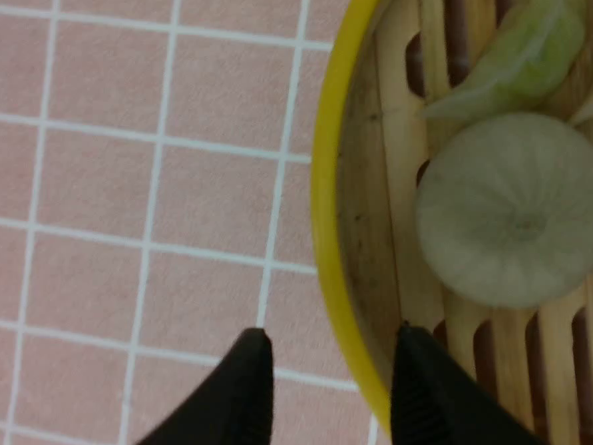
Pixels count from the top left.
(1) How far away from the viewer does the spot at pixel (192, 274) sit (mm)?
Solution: Approximately 224mm.
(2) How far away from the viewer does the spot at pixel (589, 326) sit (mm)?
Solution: Approximately 195mm.
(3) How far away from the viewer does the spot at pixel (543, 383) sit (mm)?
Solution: Approximately 199mm.
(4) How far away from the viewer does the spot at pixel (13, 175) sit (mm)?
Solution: Approximately 233mm.
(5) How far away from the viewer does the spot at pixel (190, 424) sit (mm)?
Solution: Approximately 81mm.
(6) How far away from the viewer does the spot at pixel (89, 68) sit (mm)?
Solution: Approximately 226mm.
